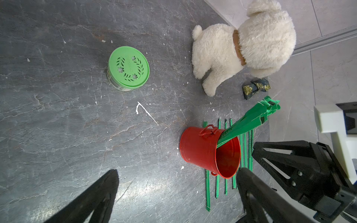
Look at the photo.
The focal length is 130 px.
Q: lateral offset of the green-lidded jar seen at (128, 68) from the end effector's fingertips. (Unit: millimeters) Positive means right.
-84
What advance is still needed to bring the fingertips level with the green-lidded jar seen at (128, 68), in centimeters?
15.3
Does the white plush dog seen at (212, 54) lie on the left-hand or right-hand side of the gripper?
right
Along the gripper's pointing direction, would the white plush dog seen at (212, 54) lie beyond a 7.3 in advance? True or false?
true
